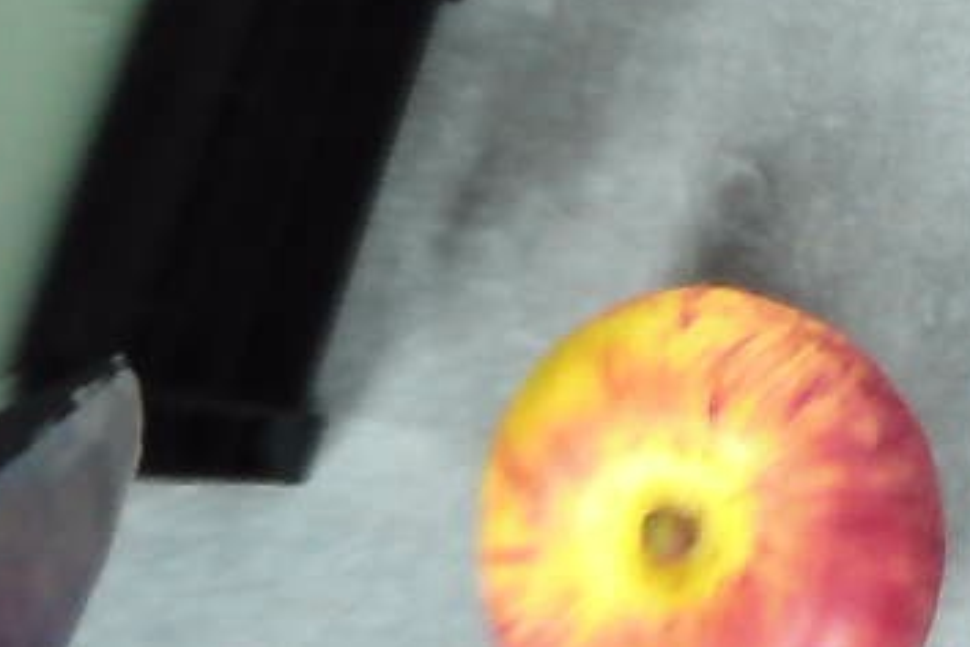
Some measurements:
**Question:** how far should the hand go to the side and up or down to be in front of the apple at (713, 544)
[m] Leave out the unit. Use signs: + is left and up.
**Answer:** -0.017, -0.040

